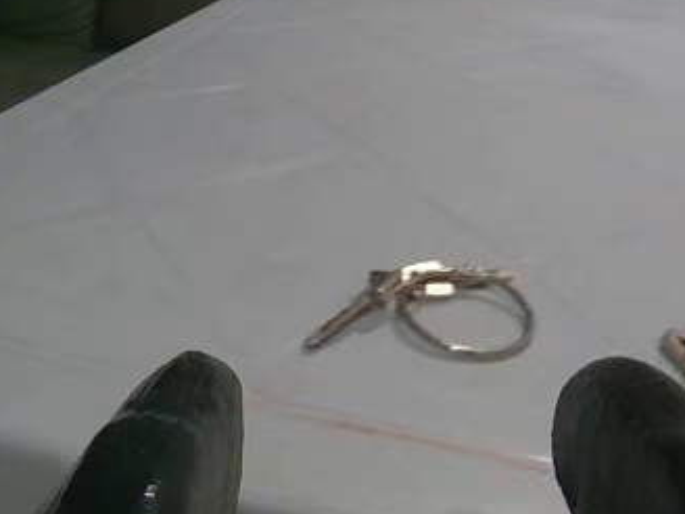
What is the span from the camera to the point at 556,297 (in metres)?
0.267

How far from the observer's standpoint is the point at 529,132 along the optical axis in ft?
1.371

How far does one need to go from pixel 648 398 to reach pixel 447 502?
0.329ft

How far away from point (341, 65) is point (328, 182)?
0.182 metres

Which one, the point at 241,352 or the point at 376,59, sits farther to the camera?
the point at 376,59

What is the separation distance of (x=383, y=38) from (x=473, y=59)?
65 millimetres

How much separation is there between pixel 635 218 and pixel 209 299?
0.572 feet

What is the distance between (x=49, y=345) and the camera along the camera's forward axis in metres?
0.221

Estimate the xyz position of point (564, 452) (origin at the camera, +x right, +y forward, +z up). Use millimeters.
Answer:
(28, 105, -25)

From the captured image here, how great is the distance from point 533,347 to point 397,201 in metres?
0.106

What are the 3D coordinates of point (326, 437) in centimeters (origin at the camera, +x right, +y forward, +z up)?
(-0.4, 19.7, -4.3)

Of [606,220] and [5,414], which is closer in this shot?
[5,414]

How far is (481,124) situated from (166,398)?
1.168 ft

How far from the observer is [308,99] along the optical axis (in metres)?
0.440

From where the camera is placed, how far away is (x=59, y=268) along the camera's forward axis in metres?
0.259

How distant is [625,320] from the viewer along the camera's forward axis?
0.256m

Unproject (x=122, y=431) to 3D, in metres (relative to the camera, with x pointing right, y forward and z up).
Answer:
(-0.020, 0.075, -0.016)

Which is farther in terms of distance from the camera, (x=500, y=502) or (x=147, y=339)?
(x=147, y=339)

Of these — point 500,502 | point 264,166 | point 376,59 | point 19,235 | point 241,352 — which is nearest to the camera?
point 500,502

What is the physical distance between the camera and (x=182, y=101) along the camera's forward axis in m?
0.420

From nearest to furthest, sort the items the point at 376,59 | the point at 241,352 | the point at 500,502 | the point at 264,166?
the point at 500,502 → the point at 241,352 → the point at 264,166 → the point at 376,59

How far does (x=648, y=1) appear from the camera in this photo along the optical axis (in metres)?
0.766

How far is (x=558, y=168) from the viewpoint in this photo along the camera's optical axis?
37.6 cm
